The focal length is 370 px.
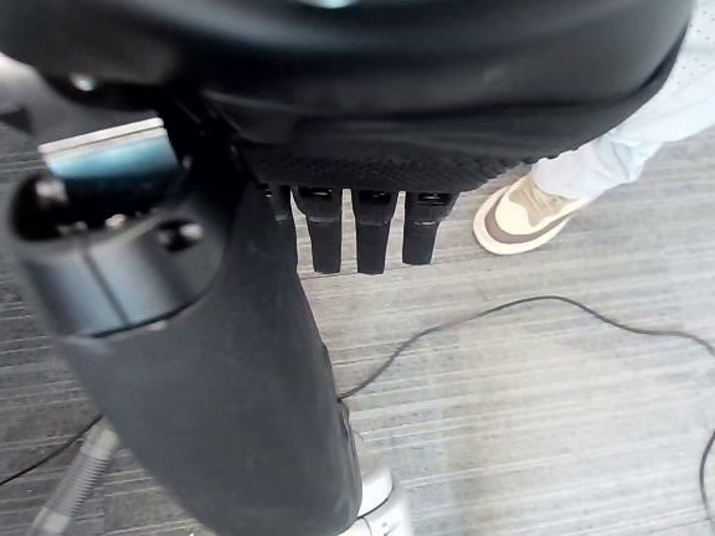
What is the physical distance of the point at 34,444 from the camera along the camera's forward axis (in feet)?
1.894

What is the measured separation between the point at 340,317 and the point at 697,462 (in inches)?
23.40

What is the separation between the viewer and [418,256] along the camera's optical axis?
15.9 cm

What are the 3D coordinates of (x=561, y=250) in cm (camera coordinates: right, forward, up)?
(33.7, 60.6, 3.0)

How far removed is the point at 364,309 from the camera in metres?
0.600

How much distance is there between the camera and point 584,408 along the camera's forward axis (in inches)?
22.16

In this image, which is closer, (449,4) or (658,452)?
(449,4)

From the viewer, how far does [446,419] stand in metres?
0.565

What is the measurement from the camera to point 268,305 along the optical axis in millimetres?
60

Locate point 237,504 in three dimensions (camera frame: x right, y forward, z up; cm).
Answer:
(-2.3, 7.2, -4.5)

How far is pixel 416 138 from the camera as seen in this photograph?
0.062 m

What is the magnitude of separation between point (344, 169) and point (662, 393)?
71.9cm

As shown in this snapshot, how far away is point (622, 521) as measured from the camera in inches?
21.09

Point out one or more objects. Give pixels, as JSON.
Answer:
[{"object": "shoe", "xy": [526, 211]}]

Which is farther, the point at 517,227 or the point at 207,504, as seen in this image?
the point at 517,227

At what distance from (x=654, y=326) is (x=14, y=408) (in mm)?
1014

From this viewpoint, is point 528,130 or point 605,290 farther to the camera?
point 605,290
